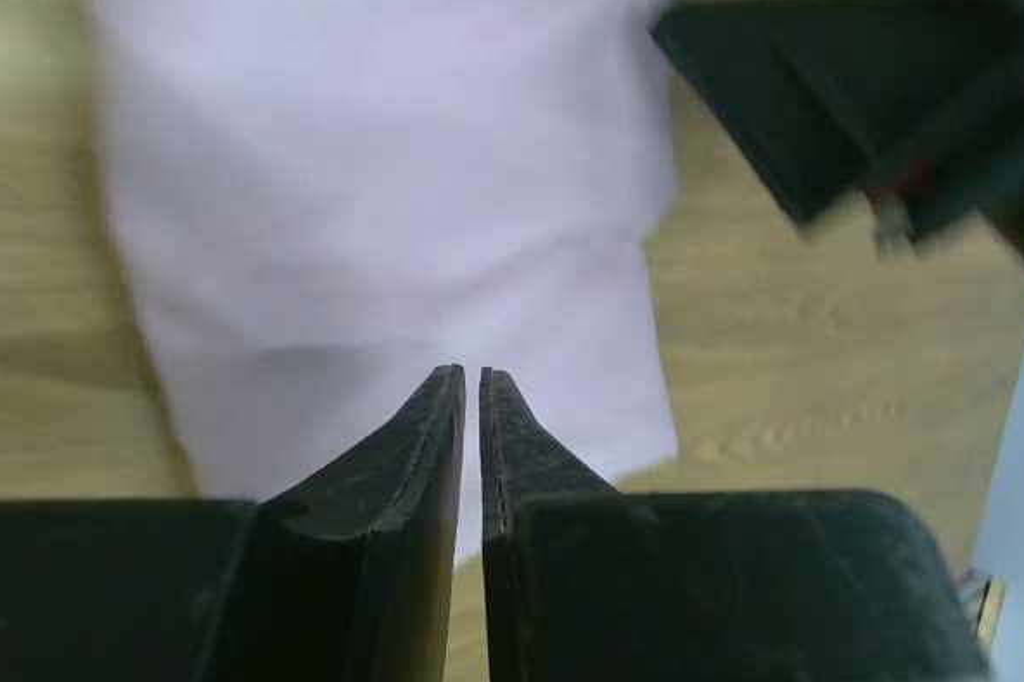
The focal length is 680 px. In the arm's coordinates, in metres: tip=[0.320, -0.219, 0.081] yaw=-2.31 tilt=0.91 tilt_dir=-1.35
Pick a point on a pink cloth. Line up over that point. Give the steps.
Pink cloth: at (386, 115)
Spot straight below the gripper: (358, 335)
Offset right in the image ≈ 0.010 m
Offset up in the image ≈ 0.062 m
Image right, in the arm's axes = (cos(yaw), sin(yaw)) = (cos(-2.31), sin(-2.31)) = (-0.674, -0.739)
Image up, in the arm's axes = (-sin(yaw), cos(yaw)) = (0.739, -0.674)
Move = offset right * image right + offset up * image up = 0.010 * (-0.674, -0.739) + 0.062 * (0.739, -0.674) = (0.039, -0.049) m
New position = tip + move = (0.320, -0.219) + (0.039, -0.049) = (0.359, -0.268) m
Length of the move = sqrt(0.039^2 + (-0.049)^2) = 0.063 m
Lined up before the move (within 0.02 m)? 0.063 >= 0.02, so no
